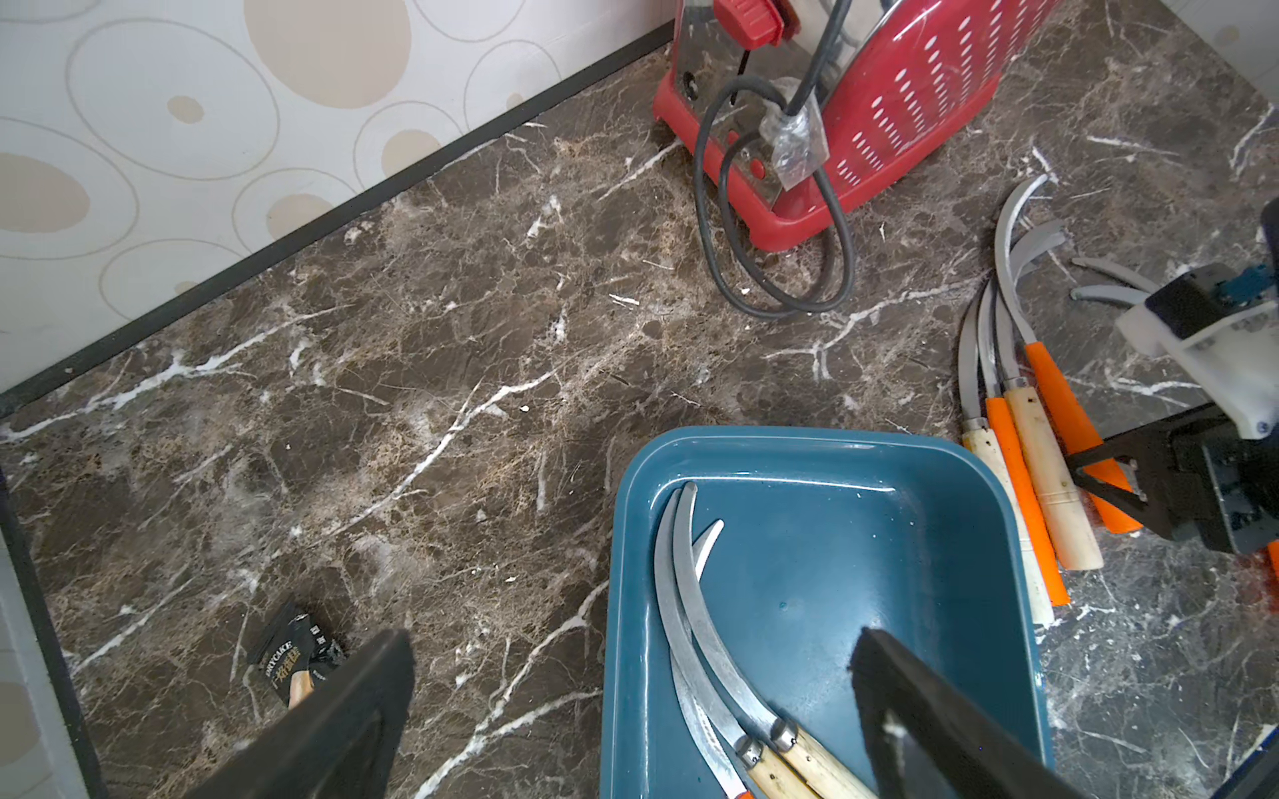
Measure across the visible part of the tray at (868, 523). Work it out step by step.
True size ≈ 24.7 cm
Edges: (608, 612), (1028, 612)
Size in pixels = 1028 - 608 = 420 px
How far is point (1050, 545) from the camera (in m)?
0.328
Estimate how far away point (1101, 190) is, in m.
0.407
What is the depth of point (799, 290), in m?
0.383
